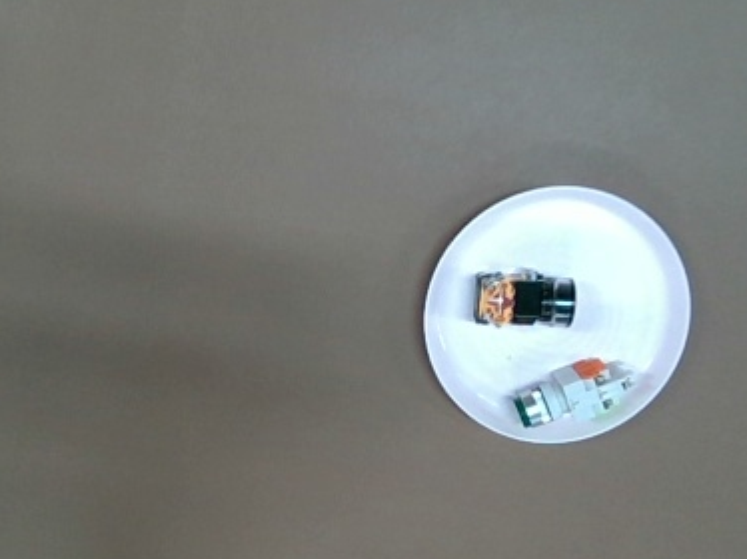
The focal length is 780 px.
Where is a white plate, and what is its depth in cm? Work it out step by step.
Pixel: (578, 234)
Opposite edges: (464, 407), (652, 220)
Apparent span = √((652 − 464)² + (407 − 220)²) = 265 px
Physical span ≈ 18.5 cm
Distance = focal length × physical span ÷ apparent span = 780 × 18.5 ÷ 265 = 54.5 cm
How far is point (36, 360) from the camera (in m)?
0.594
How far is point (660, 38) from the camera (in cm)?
51.2
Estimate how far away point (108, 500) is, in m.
0.619
